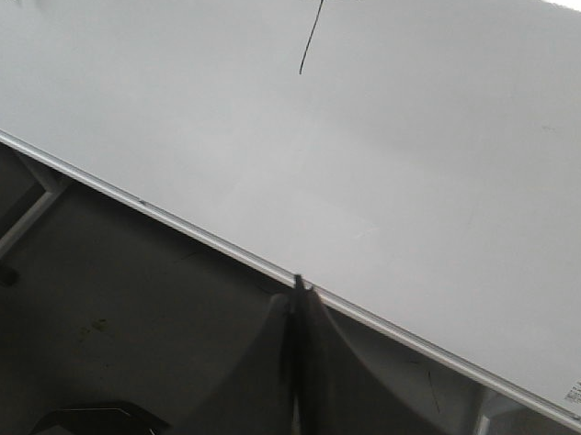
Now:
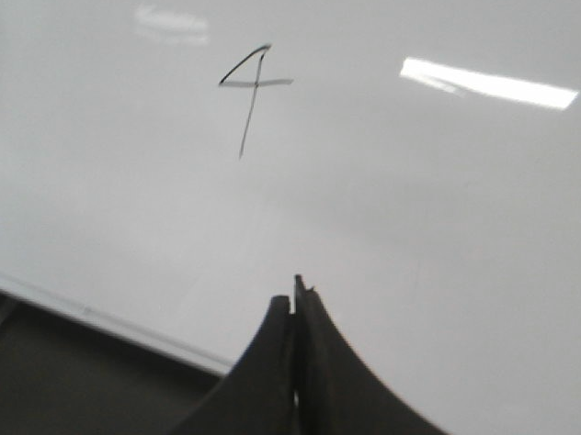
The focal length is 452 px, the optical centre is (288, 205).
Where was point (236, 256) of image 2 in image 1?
[284, 174]
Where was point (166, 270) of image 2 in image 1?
[215, 177]
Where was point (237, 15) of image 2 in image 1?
out of view
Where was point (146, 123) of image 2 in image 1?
[205, 25]
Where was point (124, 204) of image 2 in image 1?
[178, 108]
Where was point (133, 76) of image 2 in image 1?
out of view
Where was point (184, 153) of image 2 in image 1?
[241, 63]
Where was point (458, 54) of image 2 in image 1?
out of view
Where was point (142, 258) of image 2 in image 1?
[193, 163]
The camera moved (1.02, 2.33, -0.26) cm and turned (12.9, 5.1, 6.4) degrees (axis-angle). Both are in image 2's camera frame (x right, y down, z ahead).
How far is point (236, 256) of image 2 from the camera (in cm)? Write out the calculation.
Match in image 1: (284, 174)
Lens distortion: small
With the camera's turn undone = (284, 174) rotated by (-12.9, -5.1, -6.4) degrees = (246, 279)
Parallax in y = 279 − 256 = 23 px
Pixels from centre = 279 − 205 = 74 px
Depth = (focal length × move down − pixels from centre × move ahead) ÷ parallax = (452 × 2.33 − 74 × (-0.26)) ÷ 23 = (1053.16 − (-19.24)) ÷ 23 = 1072.4 ÷ 23 = 46.6 cm
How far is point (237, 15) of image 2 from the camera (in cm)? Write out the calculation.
Match in image 1: out of view, so can't triangulate
Estimated depth ≈ 41.9 cm
